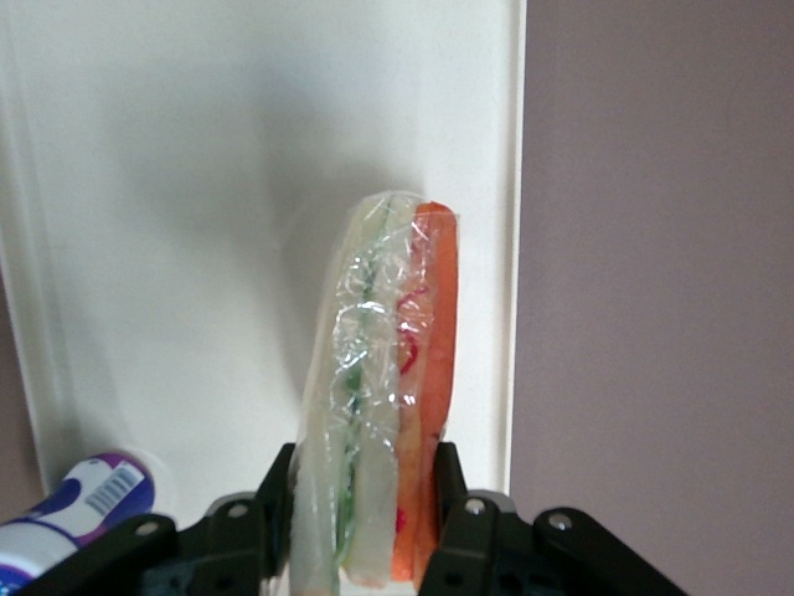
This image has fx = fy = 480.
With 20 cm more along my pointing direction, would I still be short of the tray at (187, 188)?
No
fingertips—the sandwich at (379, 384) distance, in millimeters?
Around 32 mm
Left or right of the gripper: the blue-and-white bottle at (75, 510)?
Left
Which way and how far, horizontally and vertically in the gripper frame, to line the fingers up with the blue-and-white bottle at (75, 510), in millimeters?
Left 152 mm and down 60 mm
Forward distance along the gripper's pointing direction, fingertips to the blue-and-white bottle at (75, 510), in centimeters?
Around 7.0 cm
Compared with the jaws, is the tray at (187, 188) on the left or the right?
Left
